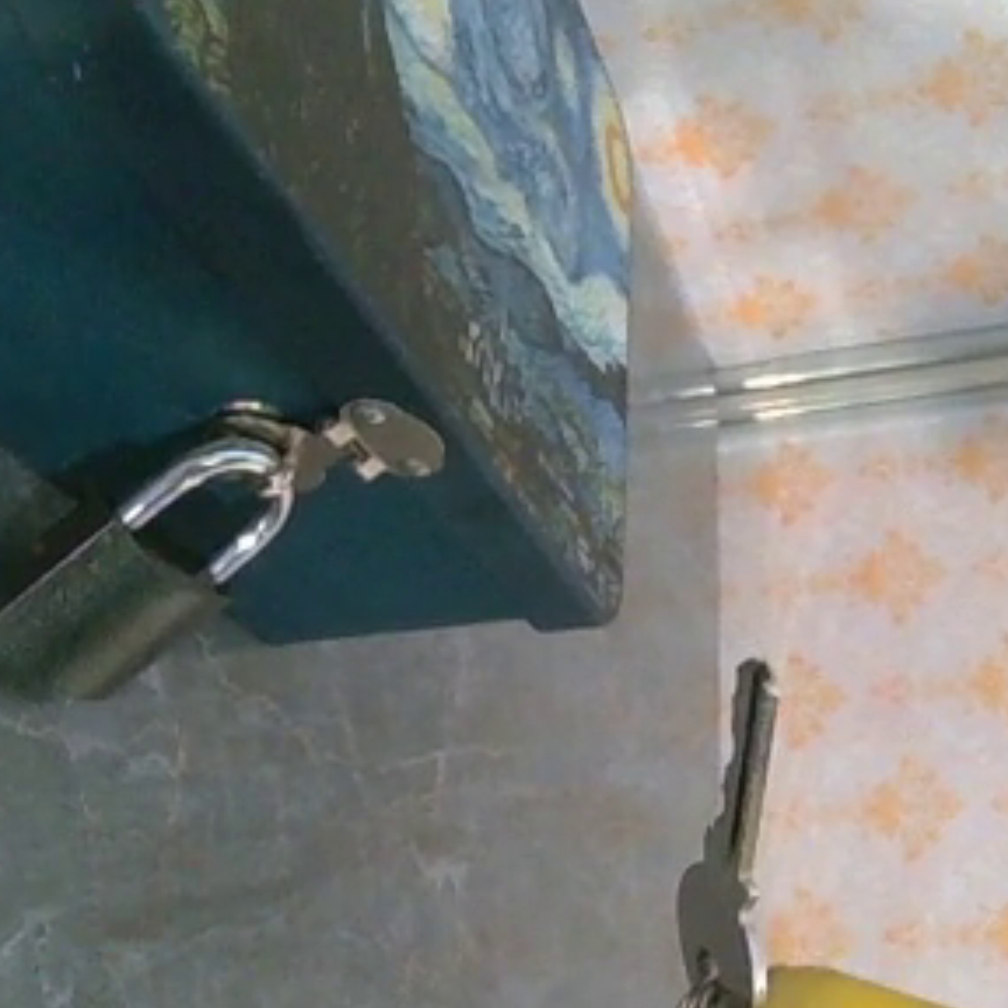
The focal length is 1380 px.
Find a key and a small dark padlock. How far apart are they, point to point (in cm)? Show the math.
Key: at (715, 894), depth: about 13.7 cm
Small dark padlock: at (96, 603), depth: about 20.5 cm
Offset in the image plane: about 9.3 cm
Depth offset = 20.5 - 13.7 = 6.8 cm
Distance = sqrt(offset in the image plane^2 + depth offset^2) = sqrt(9.3^2 + 6.8^2) = 11.5 cm
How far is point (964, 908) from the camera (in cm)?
73.9
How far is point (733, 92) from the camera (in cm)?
65.0
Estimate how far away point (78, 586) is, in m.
0.20
